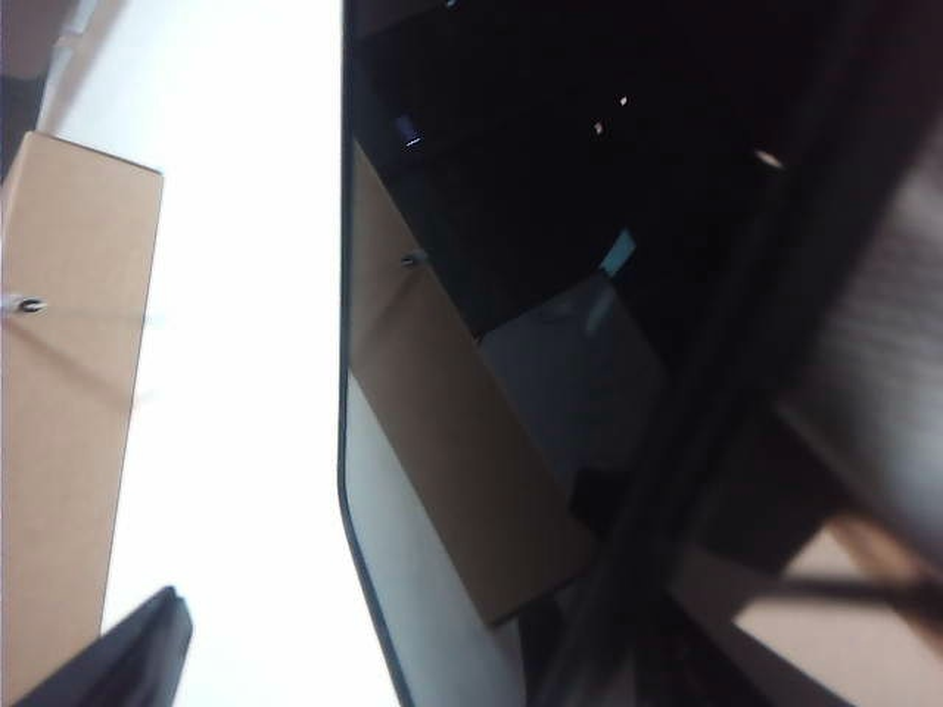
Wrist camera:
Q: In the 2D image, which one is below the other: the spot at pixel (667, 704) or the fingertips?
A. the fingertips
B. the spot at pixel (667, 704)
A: B.
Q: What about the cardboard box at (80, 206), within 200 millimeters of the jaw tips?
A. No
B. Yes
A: A.
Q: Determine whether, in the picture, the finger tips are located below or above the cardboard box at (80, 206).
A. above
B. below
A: B.
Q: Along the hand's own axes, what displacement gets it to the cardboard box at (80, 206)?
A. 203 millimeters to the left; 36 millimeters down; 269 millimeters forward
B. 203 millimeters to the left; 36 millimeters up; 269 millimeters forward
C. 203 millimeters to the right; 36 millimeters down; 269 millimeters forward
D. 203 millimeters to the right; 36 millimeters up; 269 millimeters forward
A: A.
